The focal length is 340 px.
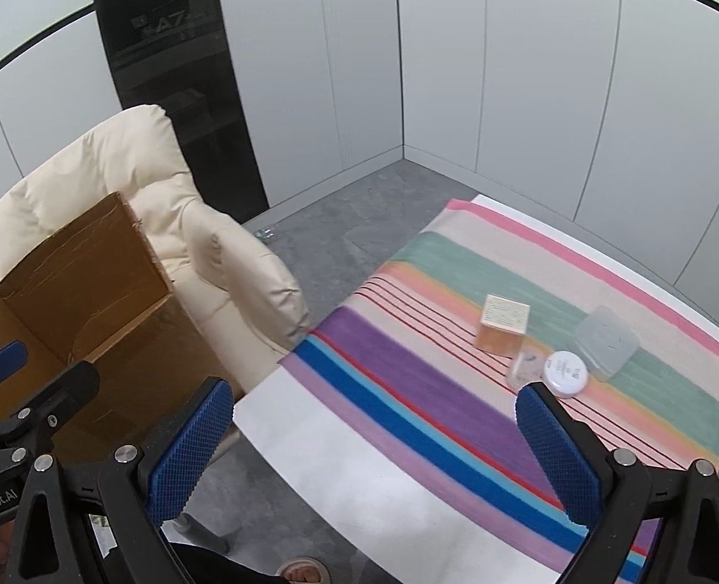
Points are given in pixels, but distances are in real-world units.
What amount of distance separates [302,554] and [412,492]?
521 millimetres

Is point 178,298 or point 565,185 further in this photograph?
point 565,185

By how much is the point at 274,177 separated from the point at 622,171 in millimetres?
1253

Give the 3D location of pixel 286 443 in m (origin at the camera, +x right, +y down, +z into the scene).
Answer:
(-0.078, 0.160, 0.328)

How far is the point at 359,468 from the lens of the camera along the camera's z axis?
30.5 centimetres

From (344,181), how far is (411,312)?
3.874ft

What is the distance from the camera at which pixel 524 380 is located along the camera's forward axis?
0.334 meters

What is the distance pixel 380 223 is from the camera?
1290 millimetres

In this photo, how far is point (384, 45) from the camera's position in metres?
1.156

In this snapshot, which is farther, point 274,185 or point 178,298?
point 274,185

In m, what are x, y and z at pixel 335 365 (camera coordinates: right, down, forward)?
(-0.028, 0.084, 0.385)

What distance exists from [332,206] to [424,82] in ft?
2.228

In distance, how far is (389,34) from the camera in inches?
44.38

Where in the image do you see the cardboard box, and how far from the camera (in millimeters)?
(79,290), 410 millimeters

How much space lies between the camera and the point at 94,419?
22.0 centimetres

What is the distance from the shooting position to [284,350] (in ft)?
1.515

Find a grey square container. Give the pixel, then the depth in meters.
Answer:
(606, 342), 0.329 meters

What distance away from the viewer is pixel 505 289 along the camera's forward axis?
17.12 inches

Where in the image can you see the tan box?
(504, 326)

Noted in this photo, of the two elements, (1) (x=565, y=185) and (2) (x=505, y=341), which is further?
(1) (x=565, y=185)
